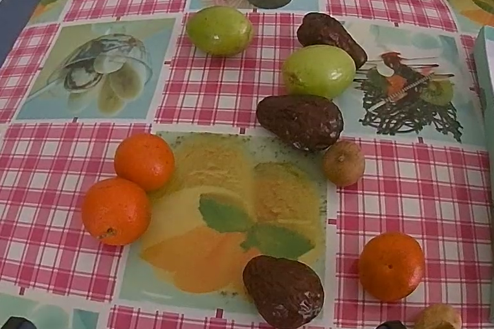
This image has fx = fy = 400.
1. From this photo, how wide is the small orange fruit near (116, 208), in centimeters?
4 cm.
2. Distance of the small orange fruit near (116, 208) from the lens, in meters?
0.21 m.
